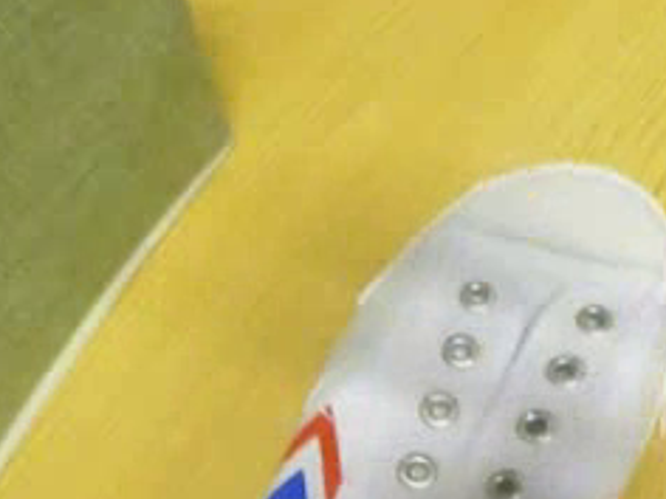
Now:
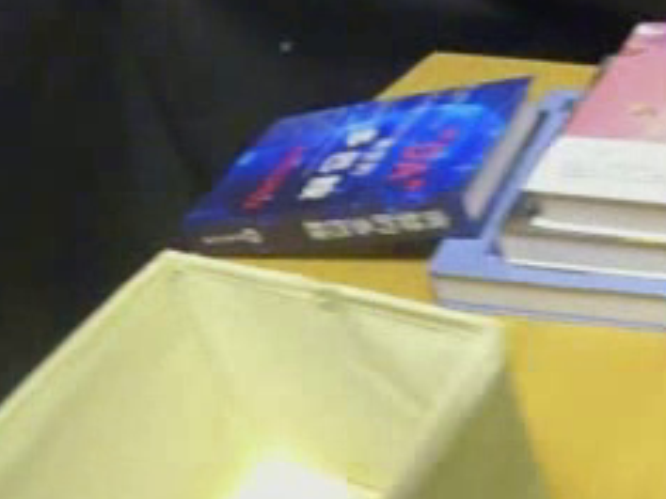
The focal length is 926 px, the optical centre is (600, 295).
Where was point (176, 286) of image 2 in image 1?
out of view
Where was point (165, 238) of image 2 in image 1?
out of view
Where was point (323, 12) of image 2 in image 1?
out of view
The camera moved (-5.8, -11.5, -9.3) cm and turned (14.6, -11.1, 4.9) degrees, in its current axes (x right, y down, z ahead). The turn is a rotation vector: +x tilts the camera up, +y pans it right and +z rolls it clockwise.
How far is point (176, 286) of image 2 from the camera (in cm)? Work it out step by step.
Same point in image 1: out of view, so can't triangulate
Estimated depth ≈ 40.8 cm
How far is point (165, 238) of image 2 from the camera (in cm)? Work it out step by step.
Same point in image 1: out of view, so can't triangulate
Estimated depth ≈ 110.9 cm
